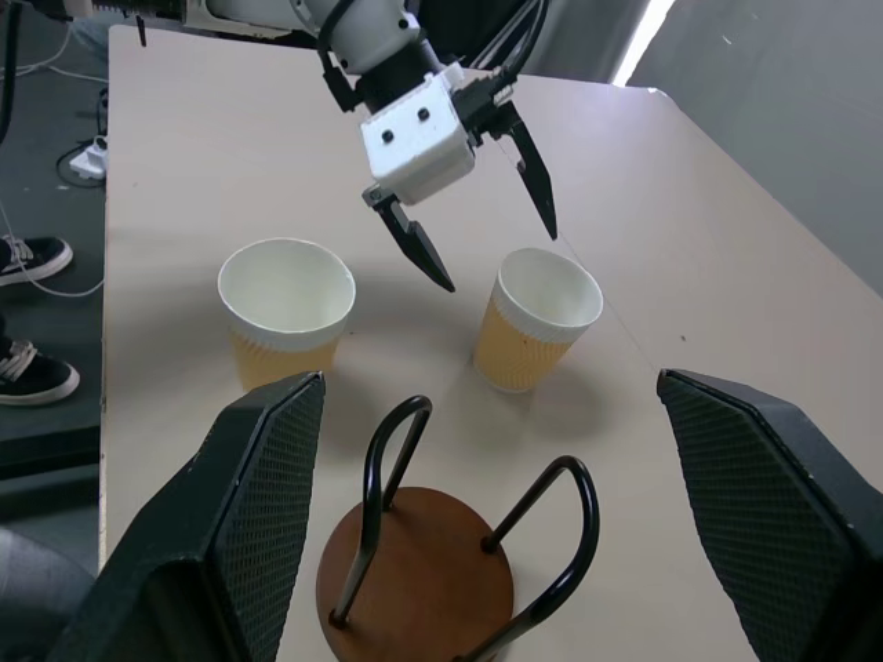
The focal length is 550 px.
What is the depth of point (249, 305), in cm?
31.6
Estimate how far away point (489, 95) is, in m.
0.255
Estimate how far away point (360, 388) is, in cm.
36.8
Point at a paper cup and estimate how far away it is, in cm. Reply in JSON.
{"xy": [286, 290], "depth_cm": 32.9}
